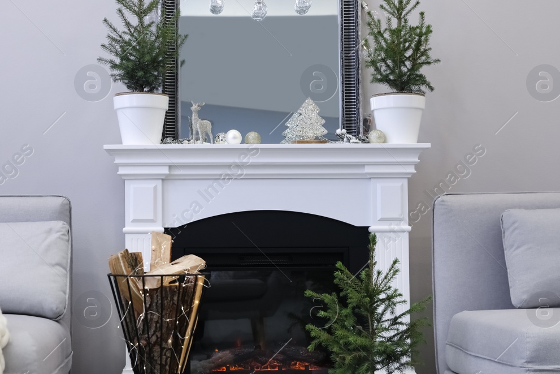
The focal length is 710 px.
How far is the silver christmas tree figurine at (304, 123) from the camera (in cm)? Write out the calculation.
Opposite edges: (307, 98), (307, 143)
Physical size ≈ 18.0 cm
Size in the image = 143 − 98 = 45 px
Distance from the camera = focal length × physical size / size in the image = 710 × 18.0 / 45 = 284.0 cm
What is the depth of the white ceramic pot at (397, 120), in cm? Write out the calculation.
Opposite edges: (370, 105), (424, 105)
Physical size ≈ 20.7 cm
Size in the image = 424 − 370 = 54 px
Distance from the camera = focal length × physical size / size in the image = 710 × 20.7 / 54 = 272.2 cm
